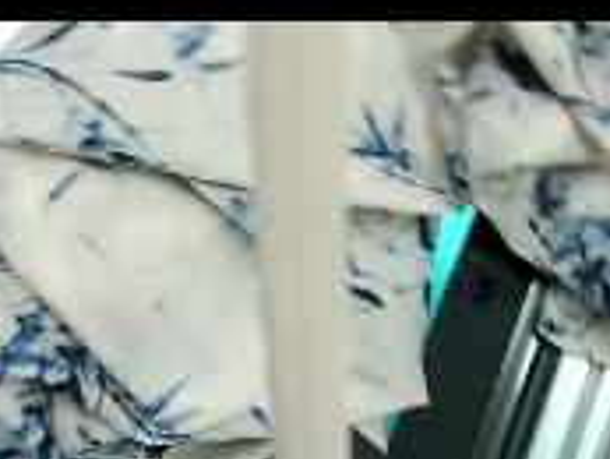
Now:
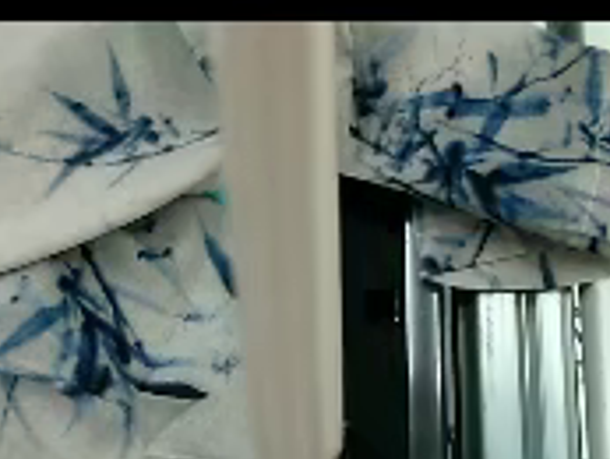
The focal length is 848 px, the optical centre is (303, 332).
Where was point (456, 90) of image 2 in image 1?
out of view
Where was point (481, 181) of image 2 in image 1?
out of view
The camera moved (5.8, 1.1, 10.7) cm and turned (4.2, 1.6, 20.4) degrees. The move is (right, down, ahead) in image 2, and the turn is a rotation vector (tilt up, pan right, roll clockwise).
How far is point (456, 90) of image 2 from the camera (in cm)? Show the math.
In image 1: out of view, so can't triangulate
Estimated depth ≈ 27.8 cm
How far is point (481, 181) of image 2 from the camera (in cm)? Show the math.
In image 1: out of view, so can't triangulate
Estimated depth ≈ 27.2 cm
